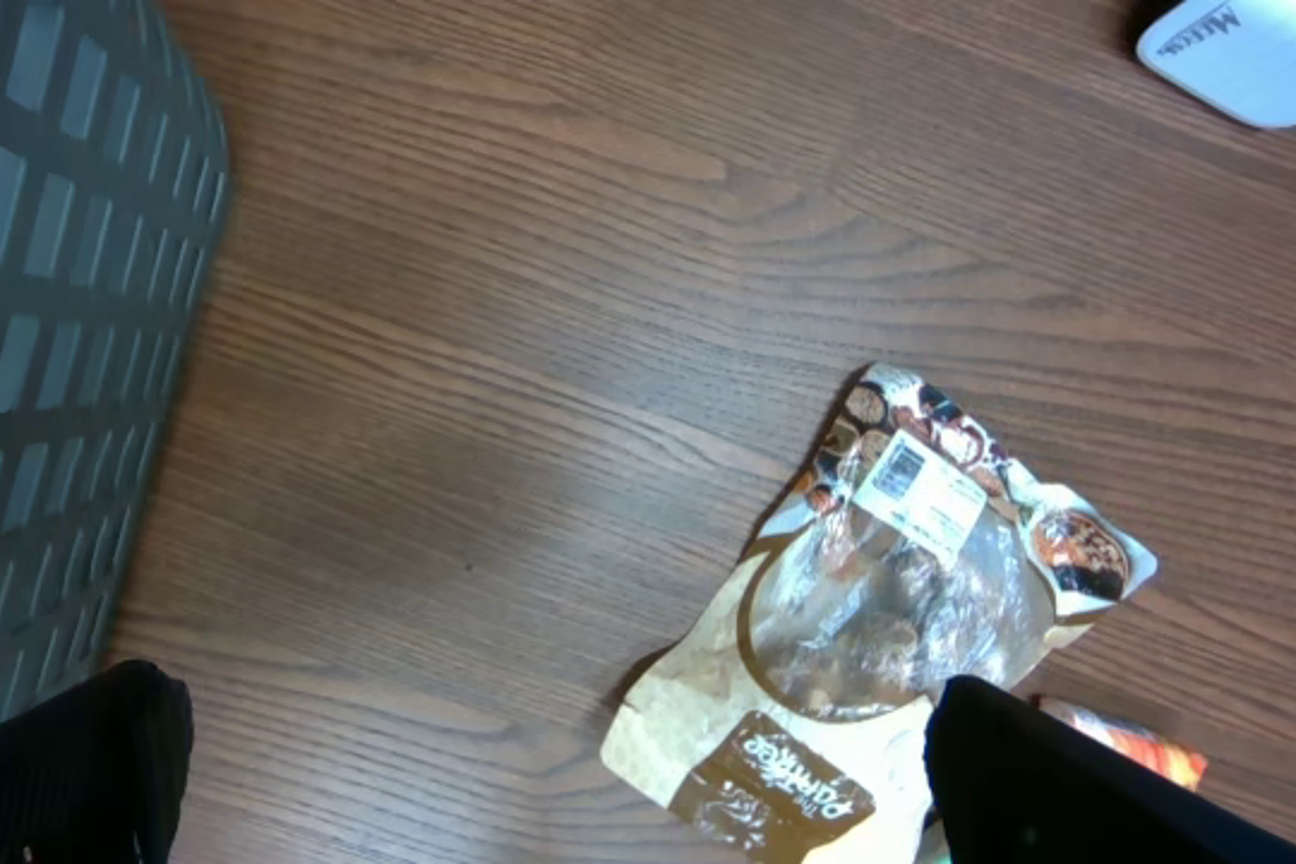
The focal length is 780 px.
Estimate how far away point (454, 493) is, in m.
0.368
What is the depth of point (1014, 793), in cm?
7.9
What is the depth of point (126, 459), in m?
0.315
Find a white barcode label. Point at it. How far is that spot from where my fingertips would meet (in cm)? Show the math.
Where the fingertips would meet: pixel (545, 710), depth ≈ 9.5 cm
White barcode label: pixel (920, 495), depth ≈ 34.6 cm
Forward = object depth − fingertip depth = 34.6 − 9.5 = 25.1 cm
Right of the fingertips ≈ 16.4 cm
Down from the fingertips ≈ -0.7 cm
Total distance = √(forward² + right² + down²) = √(25.1² + 16.4² + (-0.7)²) = 30.0 cm
